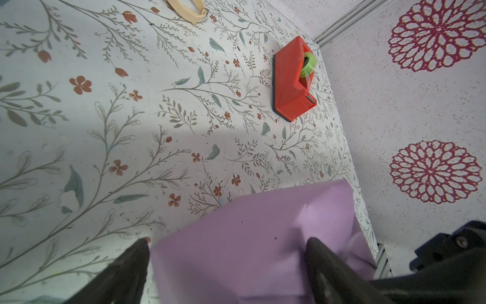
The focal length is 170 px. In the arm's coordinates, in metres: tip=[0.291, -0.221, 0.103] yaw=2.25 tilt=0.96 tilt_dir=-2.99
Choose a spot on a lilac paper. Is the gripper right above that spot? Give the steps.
Lilac paper: at (247, 255)
Spot straight below the gripper: (227, 248)
Offset right in the picture ≈ 0.000 m
Offset up in the picture ≈ 0.000 m
Picture right, in the arm's axes = (cos(yaw), sin(yaw)) = (cos(2.25), sin(2.25)) = (-0.628, 0.778)
Picture up, in the arm's axes = (-sin(yaw), cos(yaw)) = (-0.778, -0.628)
Move = offset right × picture right + offset up × picture up = 0.000 × (-0.628, 0.778) + 0.000 × (-0.778, -0.628) = (0.000, 0.000) m
Target = tip + move = (0.291, -0.221) + (0.000, 0.000) = (0.291, -0.221) m
Distance to move = √(0.000² + 0.000²) = 0.000 m
Lined up (within 0.02 m)? 0.000 < 0.02, so yes
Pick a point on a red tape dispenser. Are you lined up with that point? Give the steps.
Red tape dispenser: at (294, 60)
Spot straight below the gripper: (227, 248)
Offset right in the picture ≈ 0.211 m
Offset up in the picture ≈ 0.290 m
Picture right, in the arm's axes = (cos(yaw), sin(yaw)) = (cos(2.25), sin(2.25)) = (-0.628, 0.778)
Picture up, in the arm's axes = (-sin(yaw), cos(yaw)) = (-0.778, -0.628)
Move = offset right × picture right + offset up × picture up = 0.211 × (-0.628, 0.778) + 0.290 × (-0.778, -0.628) = (-0.358, -0.018) m
Target = tip + move = (0.291, -0.221) + (-0.358, -0.018) = (-0.067, -0.239) m
Distance to move = √((-0.358)² + (-0.018)²) = 0.358 m
Lined up (within 0.02 m)? 0.358 ≥ 0.02, so no
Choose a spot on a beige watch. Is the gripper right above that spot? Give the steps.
Beige watch: at (186, 13)
Spot straight below the gripper: (227, 248)
Offset right in the picture ≈ -0.005 m
Offset up in the picture ≈ 0.271 m
Picture right, in the arm's axes = (cos(yaw), sin(yaw)) = (cos(2.25), sin(2.25)) = (-0.628, 0.778)
Picture up, in the arm's axes = (-sin(yaw), cos(yaw)) = (-0.778, -0.628)
Move = offset right × picture right + offset up × picture up = -0.005 × (-0.628, 0.778) + 0.271 × (-0.778, -0.628) = (-0.208, -0.174) m
Target = tip + move = (0.291, -0.221) + (-0.208, -0.174) = (0.083, -0.395) m
Distance to move = √((-0.208)² + (-0.174)²) = 0.271 m
Lined up (within 0.02 m)? 0.271 ≥ 0.02, so no
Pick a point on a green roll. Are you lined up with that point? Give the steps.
Green roll: at (309, 59)
Spot straight below the gripper: (227, 248)
Offset right in the picture ≈ 0.230 m
Offset up in the picture ≈ 0.286 m
Picture right, in the arm's axes = (cos(yaw), sin(yaw)) = (cos(2.25), sin(2.25)) = (-0.628, 0.778)
Picture up, in the arm's axes = (-sin(yaw), cos(yaw)) = (-0.778, -0.628)
Move = offset right × picture right + offset up × picture up = 0.230 × (-0.628, 0.778) + 0.286 × (-0.778, -0.628) = (-0.367, -0.001) m
Target = tip + move = (0.291, -0.221) + (-0.367, -0.001) = (-0.076, -0.222) m
Distance to move = √((-0.367)² + (-0.001)²) = 0.367 m
Lined up (within 0.02 m)? 0.367 ≥ 0.02, so no
